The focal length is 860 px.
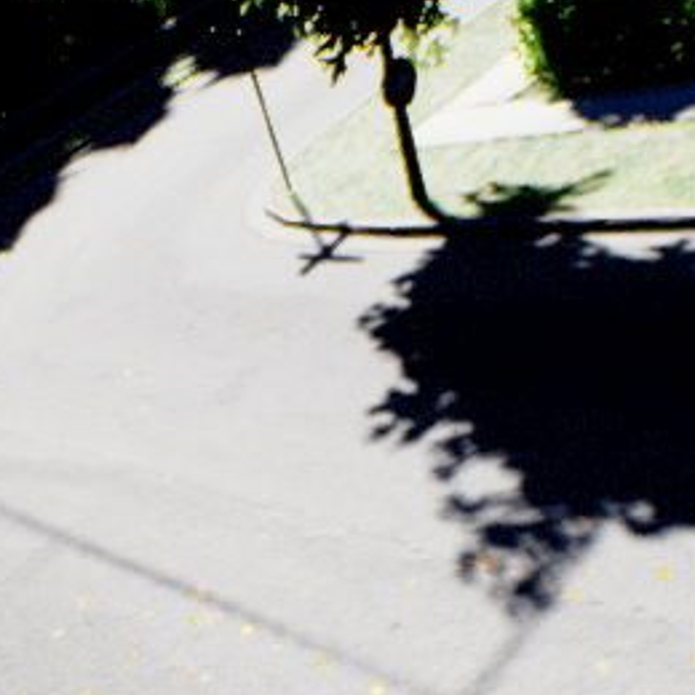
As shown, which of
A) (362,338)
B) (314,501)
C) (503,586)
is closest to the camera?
(503,586)

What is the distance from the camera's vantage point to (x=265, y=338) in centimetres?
937

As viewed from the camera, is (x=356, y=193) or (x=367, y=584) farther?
(x=356, y=193)

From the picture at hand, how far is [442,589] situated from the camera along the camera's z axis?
17.8ft

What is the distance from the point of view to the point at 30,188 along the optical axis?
64.7ft

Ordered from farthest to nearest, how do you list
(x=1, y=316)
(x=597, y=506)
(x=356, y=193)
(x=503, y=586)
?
(x=1, y=316) → (x=356, y=193) → (x=597, y=506) → (x=503, y=586)

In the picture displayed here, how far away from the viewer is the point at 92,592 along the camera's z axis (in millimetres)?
6352

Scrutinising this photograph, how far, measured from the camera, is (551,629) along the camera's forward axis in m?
4.93

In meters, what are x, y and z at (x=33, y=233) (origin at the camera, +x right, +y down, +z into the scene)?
(-5.98, -2.09, 16.27)

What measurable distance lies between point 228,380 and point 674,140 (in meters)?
5.16

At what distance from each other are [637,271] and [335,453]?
3129 millimetres

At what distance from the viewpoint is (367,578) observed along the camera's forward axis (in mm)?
5679

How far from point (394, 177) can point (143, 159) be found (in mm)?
8054

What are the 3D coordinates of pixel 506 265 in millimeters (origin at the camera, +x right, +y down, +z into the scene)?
(1468, -684, 9105)

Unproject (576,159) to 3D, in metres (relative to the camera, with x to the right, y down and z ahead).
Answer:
(2.35, -1.88, 10.52)

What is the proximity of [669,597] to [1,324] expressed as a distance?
1042 cm

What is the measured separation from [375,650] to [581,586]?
1.26 m

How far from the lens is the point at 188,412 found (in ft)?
27.7

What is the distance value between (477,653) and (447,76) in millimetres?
11729

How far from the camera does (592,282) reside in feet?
27.3

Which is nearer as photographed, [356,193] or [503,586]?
[503,586]

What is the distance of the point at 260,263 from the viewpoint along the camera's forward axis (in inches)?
440

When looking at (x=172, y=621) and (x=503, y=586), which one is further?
(x=172, y=621)
